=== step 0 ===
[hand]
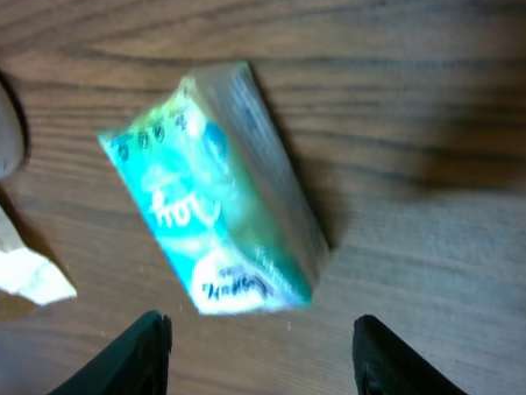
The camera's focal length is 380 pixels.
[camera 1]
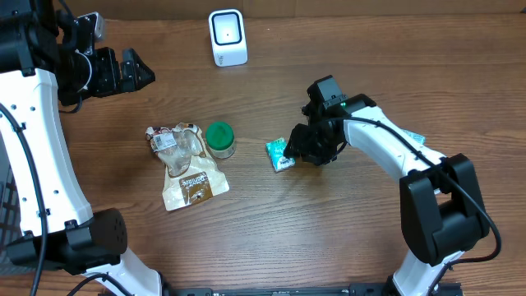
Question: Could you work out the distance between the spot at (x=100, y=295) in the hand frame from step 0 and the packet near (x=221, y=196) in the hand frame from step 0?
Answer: Around 15.2 cm.

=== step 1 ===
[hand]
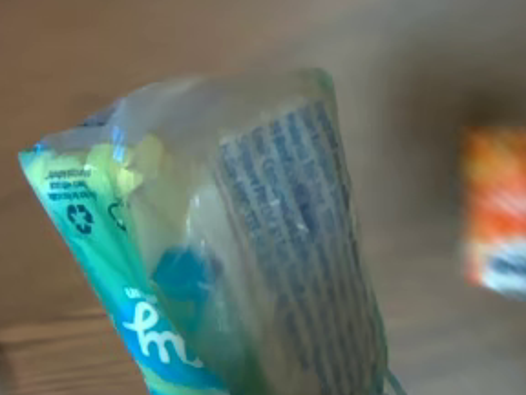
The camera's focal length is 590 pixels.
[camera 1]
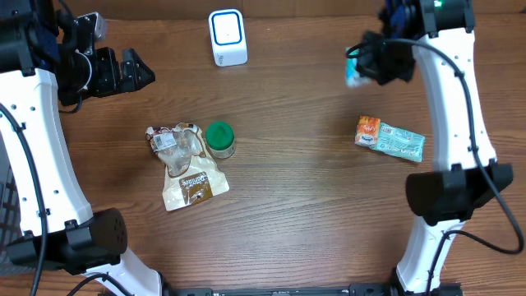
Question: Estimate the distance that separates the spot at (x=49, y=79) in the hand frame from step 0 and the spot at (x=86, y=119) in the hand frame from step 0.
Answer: Around 2.3 cm.

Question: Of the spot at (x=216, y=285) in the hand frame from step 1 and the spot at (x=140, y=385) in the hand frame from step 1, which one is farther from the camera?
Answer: The spot at (x=140, y=385) in the hand frame from step 1.

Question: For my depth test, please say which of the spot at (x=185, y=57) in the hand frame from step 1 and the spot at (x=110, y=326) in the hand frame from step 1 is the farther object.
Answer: The spot at (x=110, y=326) in the hand frame from step 1.

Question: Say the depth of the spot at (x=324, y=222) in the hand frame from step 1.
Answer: Around 8.2 cm.

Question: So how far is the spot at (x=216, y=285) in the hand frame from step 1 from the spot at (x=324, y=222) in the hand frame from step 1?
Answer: Around 2.0 cm.

